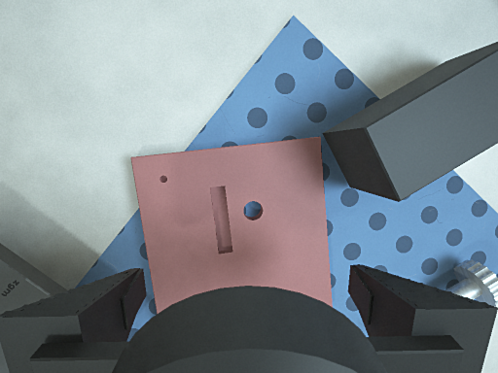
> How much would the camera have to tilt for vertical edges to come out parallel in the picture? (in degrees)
80
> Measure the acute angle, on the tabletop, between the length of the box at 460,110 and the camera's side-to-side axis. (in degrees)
30
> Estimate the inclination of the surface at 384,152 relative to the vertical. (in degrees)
89
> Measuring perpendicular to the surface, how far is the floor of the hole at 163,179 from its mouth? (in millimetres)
3
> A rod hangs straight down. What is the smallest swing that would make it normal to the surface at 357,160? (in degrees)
90
